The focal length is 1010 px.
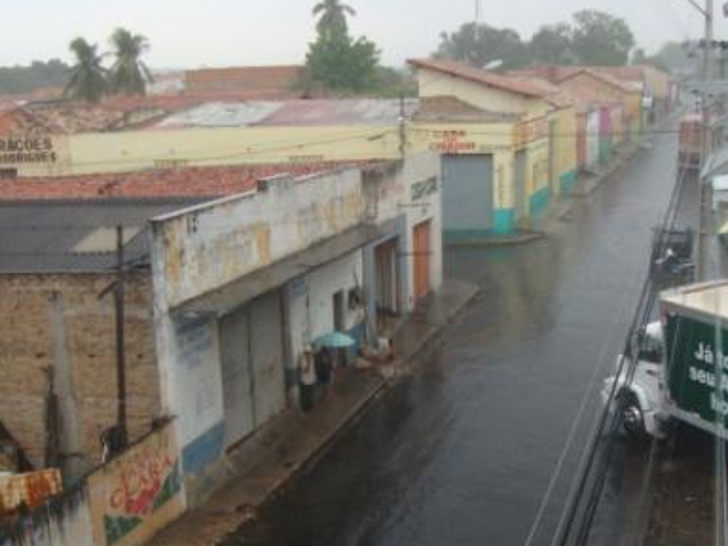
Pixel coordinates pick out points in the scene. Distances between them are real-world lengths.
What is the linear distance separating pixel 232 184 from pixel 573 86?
48.8 meters

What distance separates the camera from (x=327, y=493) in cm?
1455

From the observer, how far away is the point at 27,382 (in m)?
14.2

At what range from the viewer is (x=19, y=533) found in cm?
1039

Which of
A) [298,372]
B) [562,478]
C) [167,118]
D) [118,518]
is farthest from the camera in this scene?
[167,118]

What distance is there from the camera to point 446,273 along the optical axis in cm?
2937

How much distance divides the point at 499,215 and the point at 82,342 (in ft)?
72.2

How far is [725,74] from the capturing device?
1029 inches

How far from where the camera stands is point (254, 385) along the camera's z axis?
16.5 m

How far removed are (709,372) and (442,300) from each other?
1216 centimetres

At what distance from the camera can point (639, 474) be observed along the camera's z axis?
580 inches

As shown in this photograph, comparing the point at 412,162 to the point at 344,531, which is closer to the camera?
the point at 344,531

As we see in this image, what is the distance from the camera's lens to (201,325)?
14.4 meters

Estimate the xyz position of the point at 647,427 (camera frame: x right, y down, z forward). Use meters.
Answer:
(4.45, 2.42, 15.52)

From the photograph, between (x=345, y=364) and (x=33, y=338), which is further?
(x=345, y=364)

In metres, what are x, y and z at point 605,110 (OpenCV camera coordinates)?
(14.20, -9.51, 59.02)

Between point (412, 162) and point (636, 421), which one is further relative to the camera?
point (412, 162)

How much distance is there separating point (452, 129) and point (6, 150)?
1433cm

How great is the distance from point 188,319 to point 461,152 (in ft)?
69.4

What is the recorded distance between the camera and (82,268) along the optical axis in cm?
1449

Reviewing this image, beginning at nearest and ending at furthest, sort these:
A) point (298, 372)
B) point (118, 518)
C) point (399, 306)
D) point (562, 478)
point (118, 518) < point (562, 478) < point (298, 372) < point (399, 306)

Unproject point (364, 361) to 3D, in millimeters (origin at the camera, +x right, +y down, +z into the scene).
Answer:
(22, 1812, 20650)

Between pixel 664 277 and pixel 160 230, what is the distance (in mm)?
16267
